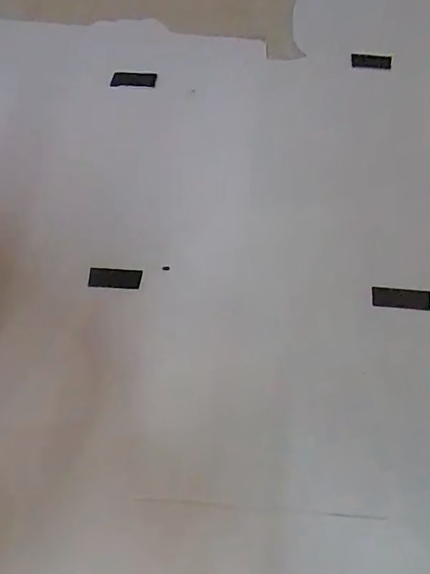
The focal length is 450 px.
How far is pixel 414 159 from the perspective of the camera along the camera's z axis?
0.671 meters

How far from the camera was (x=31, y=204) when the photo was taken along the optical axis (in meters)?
0.755

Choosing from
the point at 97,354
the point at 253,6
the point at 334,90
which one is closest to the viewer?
the point at 97,354

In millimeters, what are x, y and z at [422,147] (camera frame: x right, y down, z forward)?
(305, -204, 666)

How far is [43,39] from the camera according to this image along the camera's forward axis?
697mm

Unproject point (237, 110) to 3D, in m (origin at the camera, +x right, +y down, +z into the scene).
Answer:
(0.032, -0.257, 0.660)

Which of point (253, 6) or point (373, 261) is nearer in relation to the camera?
point (373, 261)

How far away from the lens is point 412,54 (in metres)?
0.664

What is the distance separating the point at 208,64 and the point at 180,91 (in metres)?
0.053

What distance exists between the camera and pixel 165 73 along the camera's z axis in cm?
64.2

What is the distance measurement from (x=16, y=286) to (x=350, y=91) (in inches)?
21.04

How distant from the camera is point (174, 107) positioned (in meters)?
0.650

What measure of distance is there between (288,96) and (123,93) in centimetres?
23.9

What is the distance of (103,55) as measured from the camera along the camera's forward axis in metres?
0.718

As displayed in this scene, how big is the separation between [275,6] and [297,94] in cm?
24.4

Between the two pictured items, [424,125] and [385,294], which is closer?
[385,294]

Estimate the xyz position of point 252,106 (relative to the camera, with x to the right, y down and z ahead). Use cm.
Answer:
(5.4, -26.3, 65.9)

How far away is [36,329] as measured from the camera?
516mm

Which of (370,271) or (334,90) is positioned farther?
(334,90)

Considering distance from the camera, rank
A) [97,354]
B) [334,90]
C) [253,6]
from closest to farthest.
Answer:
[97,354] < [334,90] < [253,6]

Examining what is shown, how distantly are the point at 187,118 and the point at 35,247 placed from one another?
29.0 cm

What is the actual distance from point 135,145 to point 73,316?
0.310m

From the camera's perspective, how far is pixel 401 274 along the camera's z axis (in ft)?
1.725
